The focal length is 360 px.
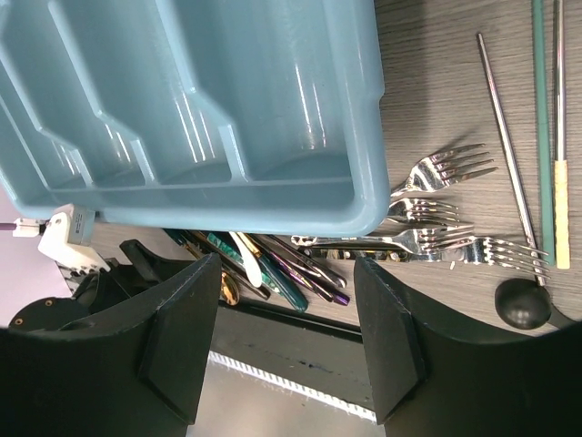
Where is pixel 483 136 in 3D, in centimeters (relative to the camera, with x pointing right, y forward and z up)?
(13.1, 24.1, 5.6)

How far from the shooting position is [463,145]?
0.822ft

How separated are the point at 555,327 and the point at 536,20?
8.71 inches

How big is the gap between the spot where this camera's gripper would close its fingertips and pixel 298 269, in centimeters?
23.2

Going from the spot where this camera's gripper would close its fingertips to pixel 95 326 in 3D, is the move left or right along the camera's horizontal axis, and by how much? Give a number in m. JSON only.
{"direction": "left", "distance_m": 0.038}

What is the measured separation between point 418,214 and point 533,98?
0.11 m

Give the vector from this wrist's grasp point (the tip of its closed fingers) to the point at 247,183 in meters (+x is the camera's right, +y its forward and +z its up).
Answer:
(-0.034, 0.145, 0.046)

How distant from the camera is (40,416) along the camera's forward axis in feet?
0.16

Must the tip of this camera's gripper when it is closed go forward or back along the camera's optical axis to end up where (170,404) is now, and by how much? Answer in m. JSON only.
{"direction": "back", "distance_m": 0.061}

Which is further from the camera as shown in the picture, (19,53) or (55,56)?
(55,56)

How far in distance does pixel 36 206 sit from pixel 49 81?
15.9cm

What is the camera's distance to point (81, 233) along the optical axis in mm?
341

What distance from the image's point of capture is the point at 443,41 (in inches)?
9.00

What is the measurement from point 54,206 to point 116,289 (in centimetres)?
15.7

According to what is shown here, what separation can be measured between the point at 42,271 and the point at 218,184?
0.63 metres

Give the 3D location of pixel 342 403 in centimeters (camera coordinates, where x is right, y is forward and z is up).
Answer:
(6.5, 45.9, -24.0)

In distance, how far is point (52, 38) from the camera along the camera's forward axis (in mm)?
376

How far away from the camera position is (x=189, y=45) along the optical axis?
0.785 feet

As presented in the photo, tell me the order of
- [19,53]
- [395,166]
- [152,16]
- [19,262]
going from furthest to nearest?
[19,262]
[19,53]
[152,16]
[395,166]

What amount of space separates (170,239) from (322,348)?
0.25m

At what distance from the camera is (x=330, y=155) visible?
28.9 cm

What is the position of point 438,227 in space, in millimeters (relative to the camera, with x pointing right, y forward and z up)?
(116, 282, -7)

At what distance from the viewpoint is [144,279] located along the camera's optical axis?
14.49 inches

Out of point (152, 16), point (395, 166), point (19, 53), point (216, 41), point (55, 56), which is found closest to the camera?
point (216, 41)

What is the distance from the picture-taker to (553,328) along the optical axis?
0.908 feet

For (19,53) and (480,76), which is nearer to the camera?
(480,76)
